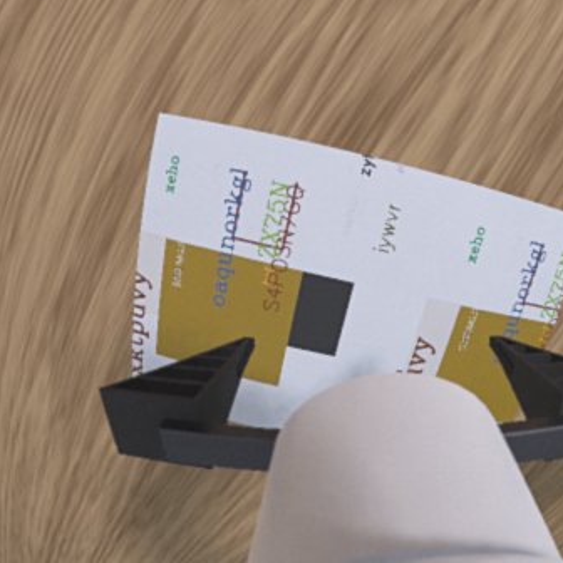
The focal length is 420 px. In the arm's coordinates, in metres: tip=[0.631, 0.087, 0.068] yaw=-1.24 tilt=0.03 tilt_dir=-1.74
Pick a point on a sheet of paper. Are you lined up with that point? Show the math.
Sheet of paper: at (337, 267)
Spot straight below the gripper: (361, 271)
Error right in the picture ≈ -0.015 m
Error up in the picture ≈ 0.003 m
Picture right, in the arm's axes = (cos(yaw), sin(yaw)) = (cos(-1.24), sin(-1.24)) = (0.325, -0.946)
Picture up, in the arm's axes = (-sin(yaw), cos(yaw)) = (0.946, 0.325)
Move = error right · picture right + error up · picture up = -0.015 · (0.325, -0.946) + 0.003 · (0.946, 0.325) = (-0.002, 0.015) m
Target = tip + move = (0.631, 0.087) + (-0.002, 0.015) = (0.629, 0.102) m
Length of the move = √((-0.002)² + 0.015²) = 0.015 m
Lined up (within 0.02 m)? 0.015 < 0.02, so yes
